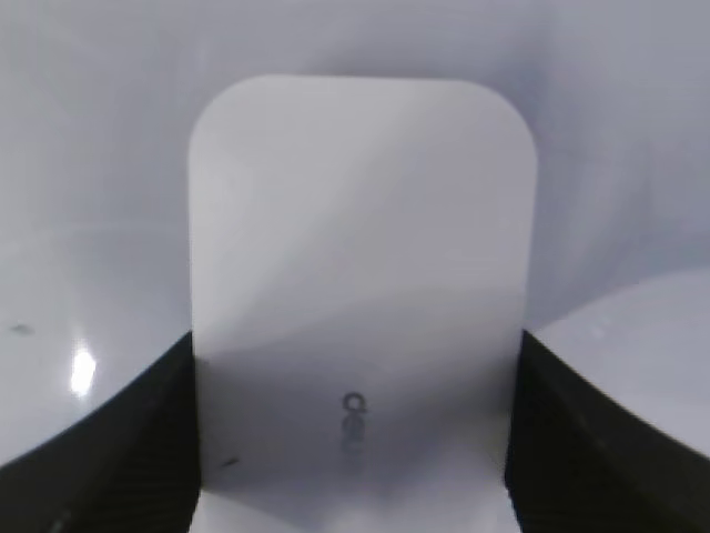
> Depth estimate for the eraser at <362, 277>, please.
Maybe 0.097 meters.
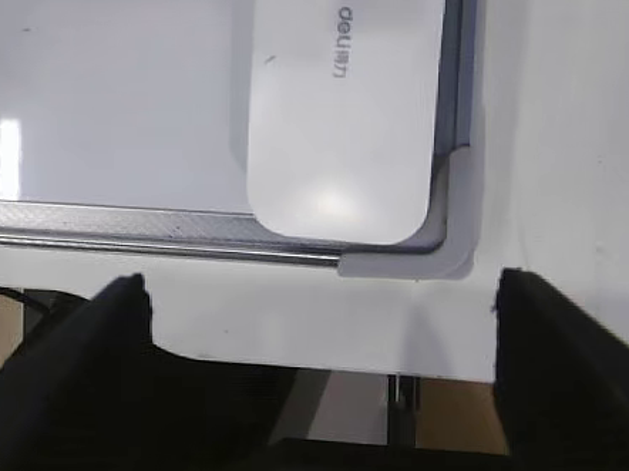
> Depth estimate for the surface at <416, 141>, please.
Maybe 0.219 meters.
